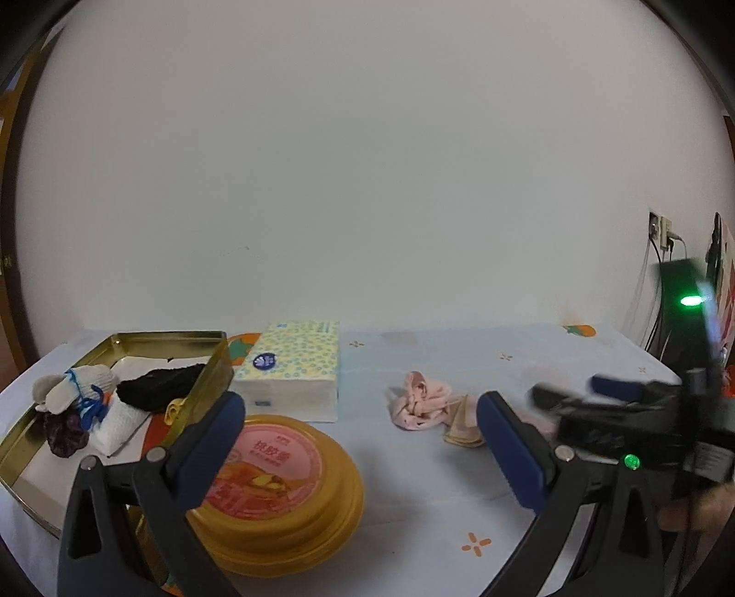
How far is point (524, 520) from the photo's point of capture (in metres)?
0.13

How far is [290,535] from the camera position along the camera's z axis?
98 mm

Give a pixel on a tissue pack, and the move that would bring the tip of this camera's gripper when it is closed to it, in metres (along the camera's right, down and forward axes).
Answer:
(294, 368), offset (-0.057, 0.011, 0.107)

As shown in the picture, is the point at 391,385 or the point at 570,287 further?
the point at 570,287

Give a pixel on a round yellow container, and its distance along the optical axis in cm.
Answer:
(285,482), 12.5 cm

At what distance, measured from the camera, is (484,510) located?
5.84 inches

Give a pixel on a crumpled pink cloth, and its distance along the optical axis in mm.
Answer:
[421,402], 239 mm

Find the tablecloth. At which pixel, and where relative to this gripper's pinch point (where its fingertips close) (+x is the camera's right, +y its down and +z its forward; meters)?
(414, 482), offset (0.040, 0.090, 0.050)

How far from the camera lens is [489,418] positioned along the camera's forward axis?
98mm

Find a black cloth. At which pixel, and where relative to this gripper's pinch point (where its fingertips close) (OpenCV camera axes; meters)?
(156, 386), offset (-0.182, 0.029, 0.066)

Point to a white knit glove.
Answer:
[69, 391]

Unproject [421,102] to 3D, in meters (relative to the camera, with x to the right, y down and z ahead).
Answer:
(0.086, -0.303, 0.311)

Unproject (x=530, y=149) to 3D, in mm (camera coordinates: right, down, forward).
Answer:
(277, -271, 338)

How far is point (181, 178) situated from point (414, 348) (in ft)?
1.43

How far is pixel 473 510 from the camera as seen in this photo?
0.493 ft

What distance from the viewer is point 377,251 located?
395mm

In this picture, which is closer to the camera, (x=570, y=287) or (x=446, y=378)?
(x=446, y=378)

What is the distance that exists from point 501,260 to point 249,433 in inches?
16.67

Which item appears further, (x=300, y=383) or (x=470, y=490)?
(x=300, y=383)

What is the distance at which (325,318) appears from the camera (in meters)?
0.43

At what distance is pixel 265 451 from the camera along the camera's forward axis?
0.477 feet

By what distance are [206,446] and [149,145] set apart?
0.48 meters

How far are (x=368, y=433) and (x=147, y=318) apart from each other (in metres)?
0.44
